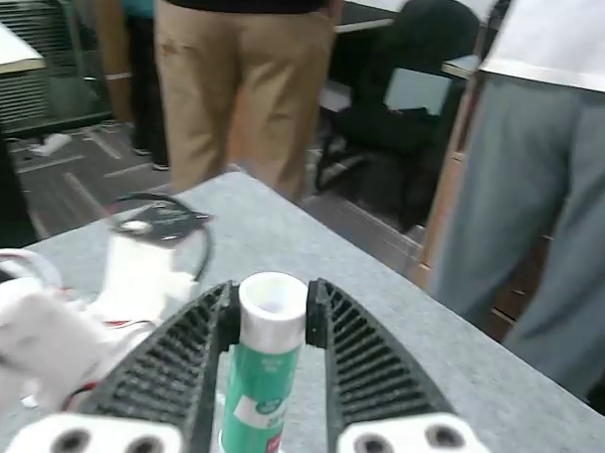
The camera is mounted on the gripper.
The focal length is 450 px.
| est. distance the green-and-white cylindrical glue stick at <264, 367> to the spot at <370, 369> (inches) | 2 |
| the green-and-white cylindrical glue stick at <264, 367> camera depth (inches) | 5 |
| lens-to-spot at <370, 369> distance (inches) | 4 |
